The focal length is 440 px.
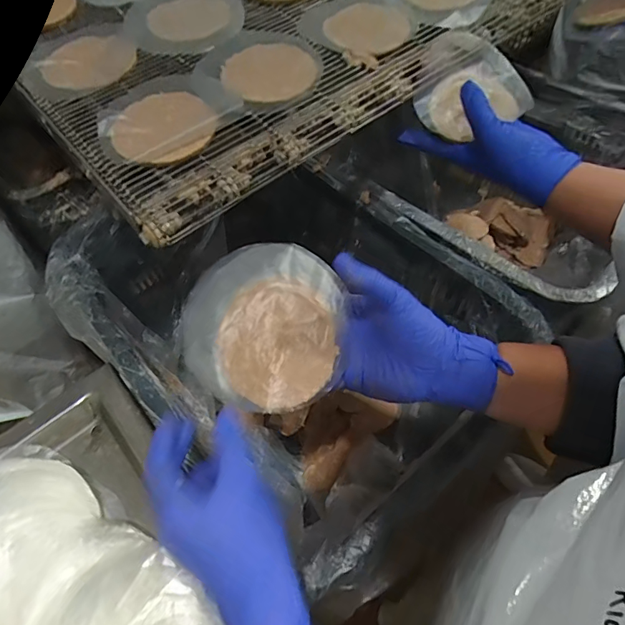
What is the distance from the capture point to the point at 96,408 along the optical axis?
463 mm

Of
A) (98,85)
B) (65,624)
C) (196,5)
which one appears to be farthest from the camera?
(196,5)

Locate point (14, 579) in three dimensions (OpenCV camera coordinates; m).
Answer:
(-0.237, 0.212, 0.351)

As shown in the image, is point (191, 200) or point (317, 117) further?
point (317, 117)

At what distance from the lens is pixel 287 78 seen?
0.41 m

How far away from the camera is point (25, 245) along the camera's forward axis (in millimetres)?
700

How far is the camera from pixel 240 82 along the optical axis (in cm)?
40.4

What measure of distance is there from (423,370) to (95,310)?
1.235 ft

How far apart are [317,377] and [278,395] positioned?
3.1cm

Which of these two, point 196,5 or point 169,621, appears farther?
point 196,5

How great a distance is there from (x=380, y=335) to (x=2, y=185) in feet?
2.10

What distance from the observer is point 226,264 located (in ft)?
1.11

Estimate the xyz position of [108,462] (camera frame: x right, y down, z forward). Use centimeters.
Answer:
(-20.5, 15.0, 44.2)

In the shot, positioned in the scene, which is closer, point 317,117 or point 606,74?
point 317,117

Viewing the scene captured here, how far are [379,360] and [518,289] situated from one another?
0.24 metres

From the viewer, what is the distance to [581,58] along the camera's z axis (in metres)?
0.80

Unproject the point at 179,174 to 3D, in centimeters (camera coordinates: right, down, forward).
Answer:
(-10.9, -11.4, 36.3)

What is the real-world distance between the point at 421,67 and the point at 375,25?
0.246ft

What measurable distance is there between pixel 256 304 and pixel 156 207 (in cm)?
11.4

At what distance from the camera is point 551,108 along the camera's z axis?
0.68m

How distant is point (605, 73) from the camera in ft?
2.62

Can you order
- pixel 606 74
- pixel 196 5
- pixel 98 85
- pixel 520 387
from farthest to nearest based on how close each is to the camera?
pixel 606 74 > pixel 196 5 > pixel 98 85 > pixel 520 387

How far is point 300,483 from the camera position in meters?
0.60
